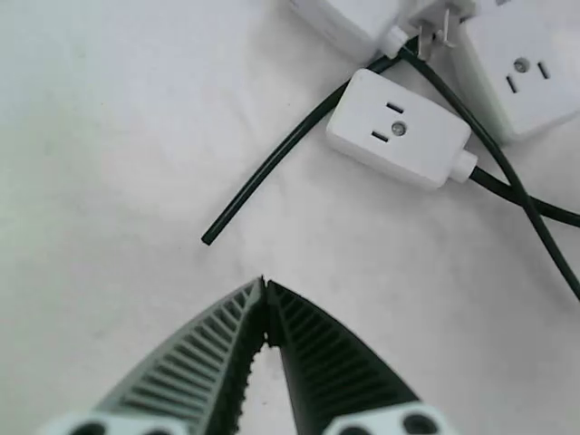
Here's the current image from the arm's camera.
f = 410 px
Question: Which of the two-prong plug at pixel (433, 28) and the surface at (46, 250) is the camera farther from?
Answer: The surface at (46, 250)

Question: Find the depth of the white socket block at pixel (398, 131). [cm]
Answer: Roughly 14.7 centimeters

Question: From this vantage point, how far off is the surface at (333, 28) (cm)?
Answer: Roughly 15.1 centimeters

Question: please estimate depth for the surface at (458, 182)
[cm]
Answer: Roughly 15.4 centimeters

